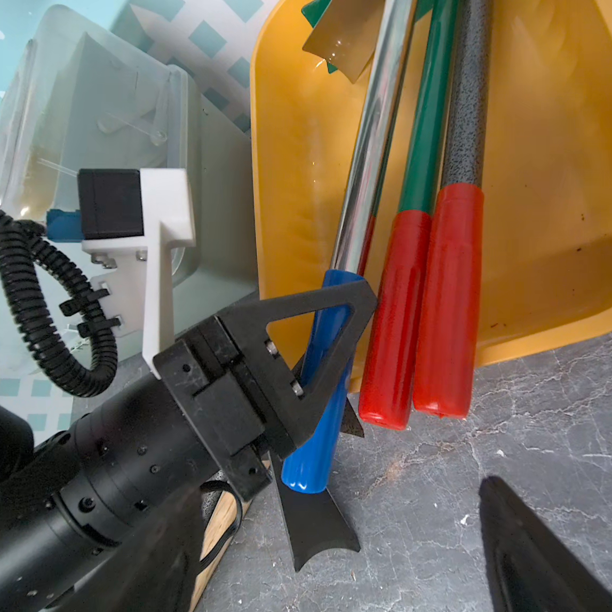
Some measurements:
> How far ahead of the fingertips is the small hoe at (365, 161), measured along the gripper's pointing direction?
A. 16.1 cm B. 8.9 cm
A.
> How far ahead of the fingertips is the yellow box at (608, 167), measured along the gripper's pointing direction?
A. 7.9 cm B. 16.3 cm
B.
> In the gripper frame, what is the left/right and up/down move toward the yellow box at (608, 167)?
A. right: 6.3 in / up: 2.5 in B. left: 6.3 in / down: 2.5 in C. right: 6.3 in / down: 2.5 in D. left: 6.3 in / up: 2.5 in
A.
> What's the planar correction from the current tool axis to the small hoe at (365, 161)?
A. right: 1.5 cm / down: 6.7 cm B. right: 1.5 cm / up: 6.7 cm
B.
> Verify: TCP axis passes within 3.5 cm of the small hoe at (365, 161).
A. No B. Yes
A.
